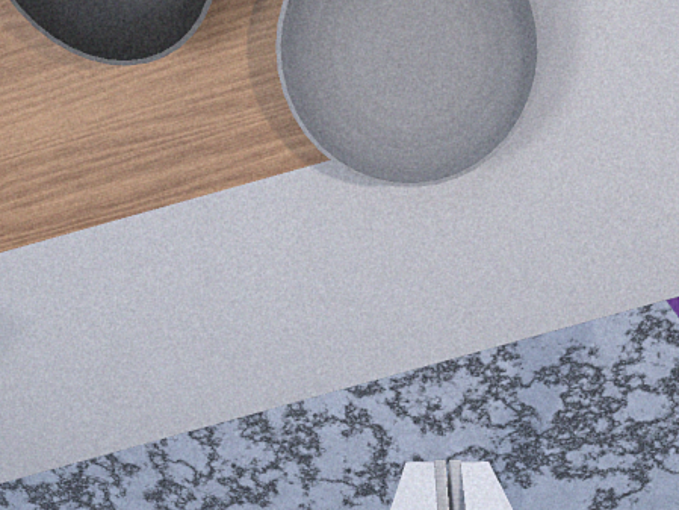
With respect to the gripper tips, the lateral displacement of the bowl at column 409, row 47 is 0.3 cm to the left.
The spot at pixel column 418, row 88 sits 31.5 cm from the gripper's fingertips.
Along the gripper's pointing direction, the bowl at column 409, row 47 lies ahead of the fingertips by 31.9 cm.
